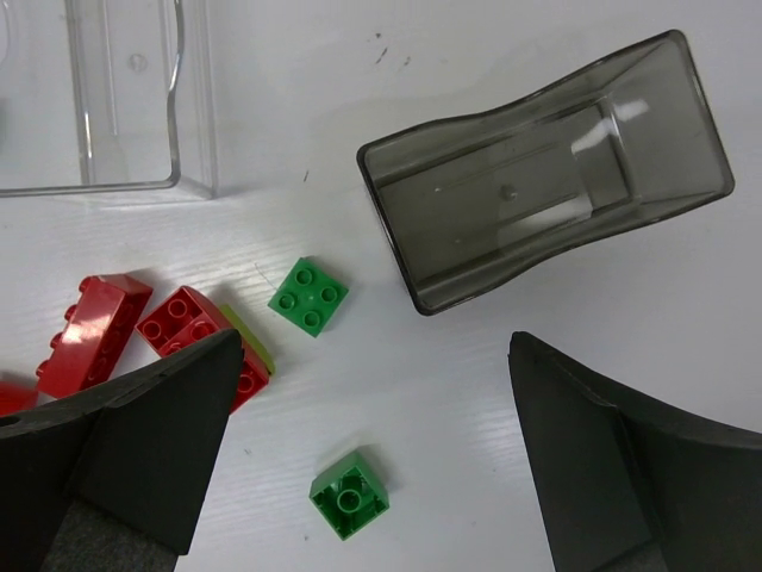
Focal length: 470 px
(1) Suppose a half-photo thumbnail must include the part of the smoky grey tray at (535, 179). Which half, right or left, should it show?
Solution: Right.
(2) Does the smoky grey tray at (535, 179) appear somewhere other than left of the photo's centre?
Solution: Yes.
